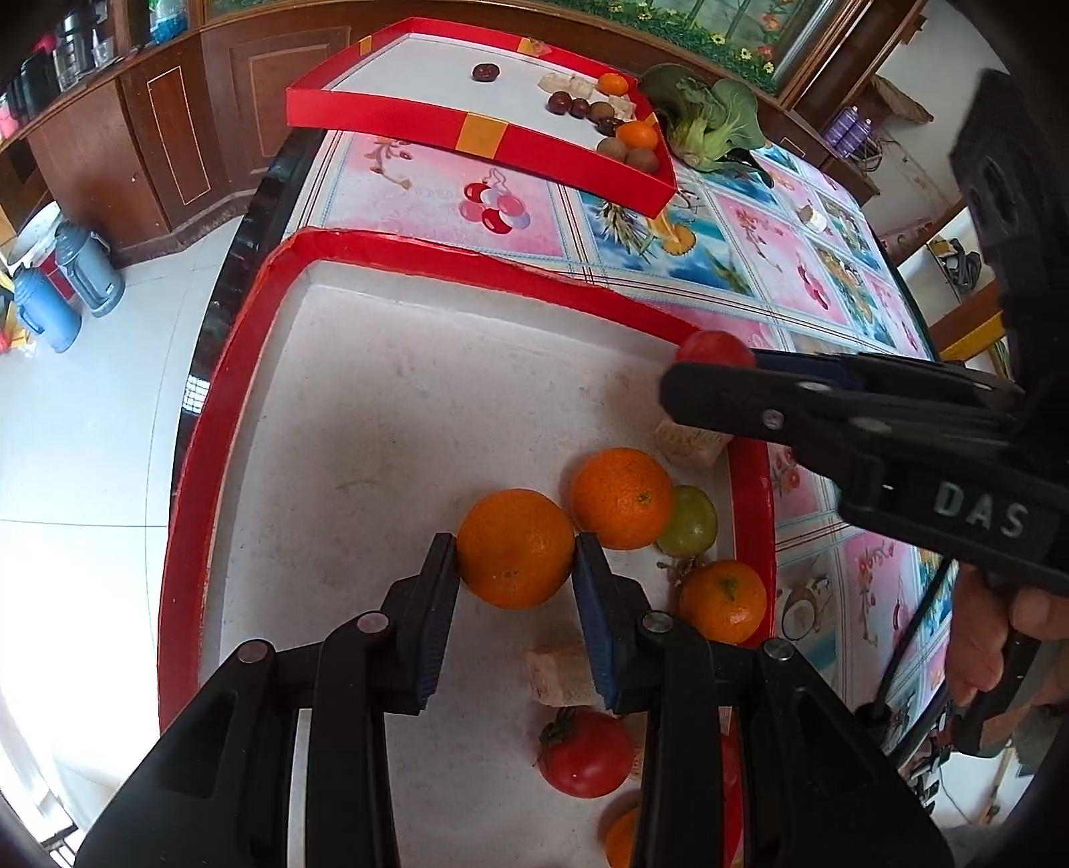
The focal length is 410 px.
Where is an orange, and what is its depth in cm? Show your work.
Location: (514, 547)
Endpoints: (456, 549), (574, 549)
Apparent span = 574 − 456 = 118 px
True span ≈ 3.3 cm
Distance = focal length × true span / apparent span = 410 × 3.3 / 118 = 11.5 cm
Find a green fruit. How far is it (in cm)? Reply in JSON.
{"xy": [689, 531], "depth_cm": 13.7}
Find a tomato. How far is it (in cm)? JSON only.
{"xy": [714, 346], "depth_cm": 11.8}
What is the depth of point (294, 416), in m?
0.13
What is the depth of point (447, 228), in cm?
18.8
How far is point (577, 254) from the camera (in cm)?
20.6
